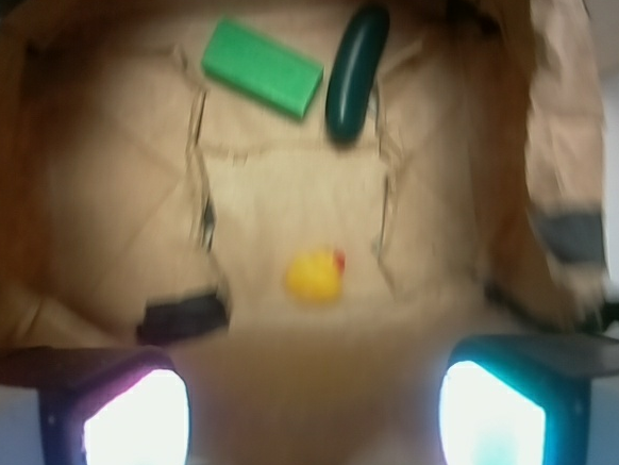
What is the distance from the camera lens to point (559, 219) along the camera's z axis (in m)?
0.106

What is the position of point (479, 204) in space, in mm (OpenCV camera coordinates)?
(102, -17, 209)

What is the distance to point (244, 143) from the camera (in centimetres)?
20.6

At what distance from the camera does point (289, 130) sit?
0.682 feet

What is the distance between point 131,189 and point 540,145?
7.80 inches

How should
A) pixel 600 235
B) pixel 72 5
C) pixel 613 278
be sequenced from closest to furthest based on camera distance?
pixel 600 235, pixel 72 5, pixel 613 278

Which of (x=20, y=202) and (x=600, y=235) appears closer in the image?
(x=600, y=235)

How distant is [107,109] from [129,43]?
40 mm

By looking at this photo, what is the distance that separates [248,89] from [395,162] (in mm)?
94

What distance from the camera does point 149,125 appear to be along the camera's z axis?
0.652 feet

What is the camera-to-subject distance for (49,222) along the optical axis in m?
0.194

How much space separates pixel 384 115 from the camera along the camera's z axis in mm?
205

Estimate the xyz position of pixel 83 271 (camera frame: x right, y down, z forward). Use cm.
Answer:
(-13.3, 2.3, 19.8)

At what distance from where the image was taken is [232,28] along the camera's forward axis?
7.58 inches

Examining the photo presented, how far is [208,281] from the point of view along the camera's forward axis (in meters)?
0.203

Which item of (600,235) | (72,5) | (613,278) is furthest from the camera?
(613,278)

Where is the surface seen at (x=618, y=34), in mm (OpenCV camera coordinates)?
(175, -112, 177)

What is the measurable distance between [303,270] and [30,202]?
0.160 m

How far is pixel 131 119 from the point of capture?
0.198 meters

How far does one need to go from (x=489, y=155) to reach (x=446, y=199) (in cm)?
3.5

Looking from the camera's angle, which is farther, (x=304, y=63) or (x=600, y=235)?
(x=304, y=63)

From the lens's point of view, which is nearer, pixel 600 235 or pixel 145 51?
pixel 600 235

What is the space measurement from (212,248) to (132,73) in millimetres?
111
